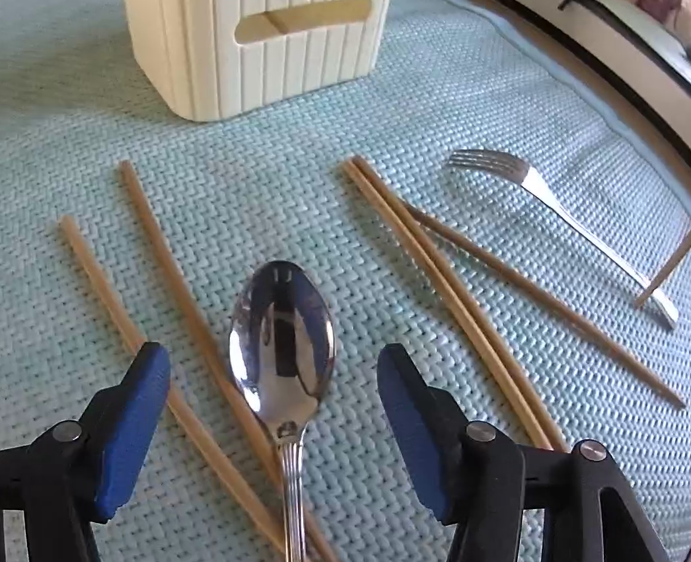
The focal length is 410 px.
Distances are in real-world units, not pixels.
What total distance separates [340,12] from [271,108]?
7.6cm

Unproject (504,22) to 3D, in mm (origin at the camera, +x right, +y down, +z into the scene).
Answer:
(206, -297, 391)

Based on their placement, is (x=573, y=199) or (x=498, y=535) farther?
(x=573, y=199)

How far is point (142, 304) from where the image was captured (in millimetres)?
160

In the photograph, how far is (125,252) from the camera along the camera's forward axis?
170 millimetres

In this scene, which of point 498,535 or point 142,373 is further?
point 142,373

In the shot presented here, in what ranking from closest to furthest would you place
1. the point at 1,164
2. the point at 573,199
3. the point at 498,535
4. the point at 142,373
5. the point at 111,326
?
1. the point at 498,535
2. the point at 142,373
3. the point at 111,326
4. the point at 1,164
5. the point at 573,199

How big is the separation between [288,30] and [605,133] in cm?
30.8

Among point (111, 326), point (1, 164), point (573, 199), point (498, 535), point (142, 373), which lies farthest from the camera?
point (573, 199)

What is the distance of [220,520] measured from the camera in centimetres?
12.7

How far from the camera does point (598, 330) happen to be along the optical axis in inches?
7.73

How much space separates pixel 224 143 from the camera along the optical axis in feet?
0.703

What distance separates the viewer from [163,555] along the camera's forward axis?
0.375 ft

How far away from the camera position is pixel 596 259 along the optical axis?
0.229 meters

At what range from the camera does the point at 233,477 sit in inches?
5.30

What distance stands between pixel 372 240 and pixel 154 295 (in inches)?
4.15

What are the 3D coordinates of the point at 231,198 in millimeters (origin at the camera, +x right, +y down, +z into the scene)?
(-57, -42, 196)

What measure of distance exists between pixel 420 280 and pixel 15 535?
215 millimetres

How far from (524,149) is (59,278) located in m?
0.303

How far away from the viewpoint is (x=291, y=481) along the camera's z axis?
5.40 inches

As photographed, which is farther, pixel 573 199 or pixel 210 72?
pixel 573 199

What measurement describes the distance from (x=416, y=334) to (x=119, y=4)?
1.324ft

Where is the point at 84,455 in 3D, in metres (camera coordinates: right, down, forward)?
(-0.050, 0.037, 0.064)
